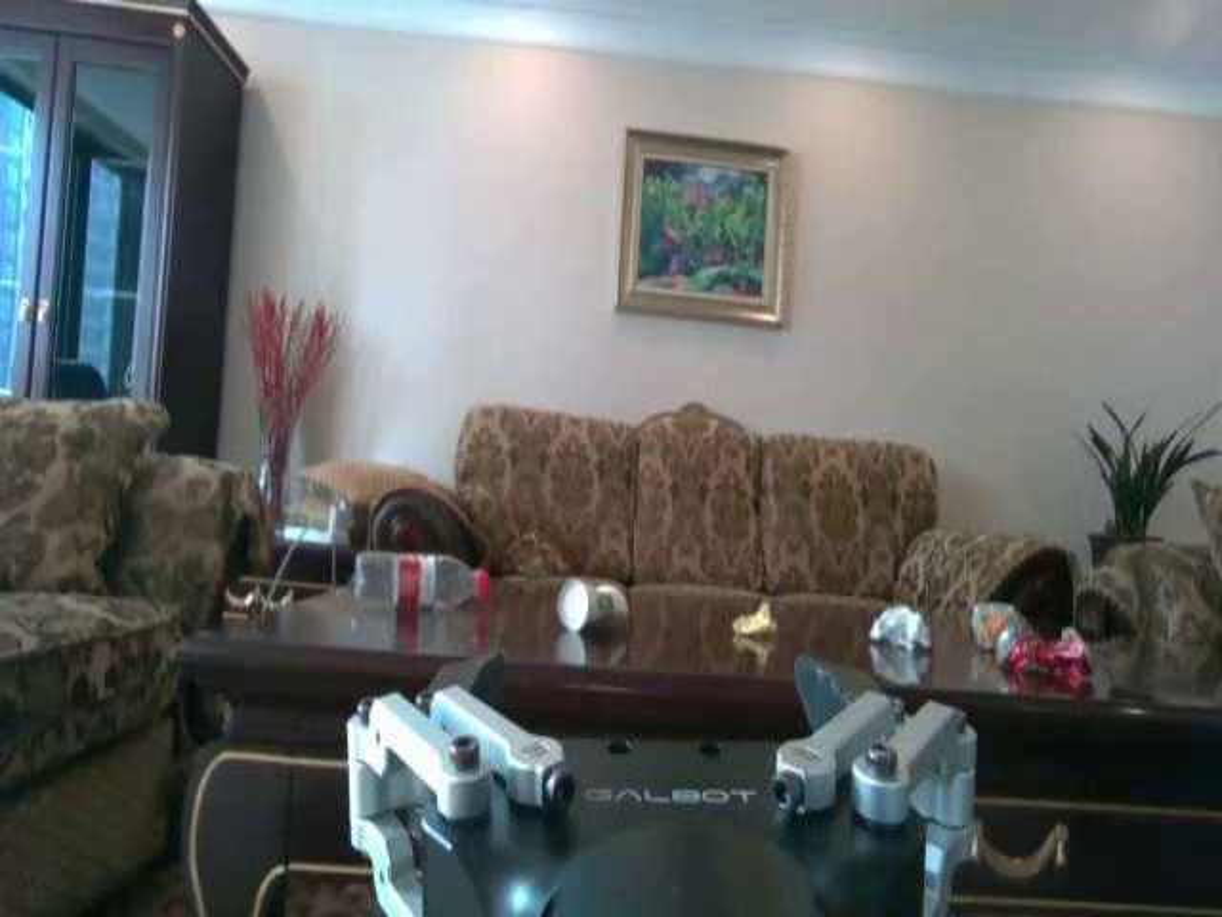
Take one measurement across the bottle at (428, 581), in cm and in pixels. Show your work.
True size: about 20.7 cm
Edges: (354, 581), (489, 581)
Size in the image = 489 - 354 = 135 px
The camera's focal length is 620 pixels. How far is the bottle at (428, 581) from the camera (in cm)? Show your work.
Depth = focal length * true size / size in the image = 620 * 20.7 / 135 = 95.1 cm
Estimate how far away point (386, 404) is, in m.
2.843
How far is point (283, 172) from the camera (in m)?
2.887
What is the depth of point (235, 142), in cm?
284.3
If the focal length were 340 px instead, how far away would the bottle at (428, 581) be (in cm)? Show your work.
Depth = focal length * true size / size in the image = 340 * 20.7 / 135 = 52.1 cm
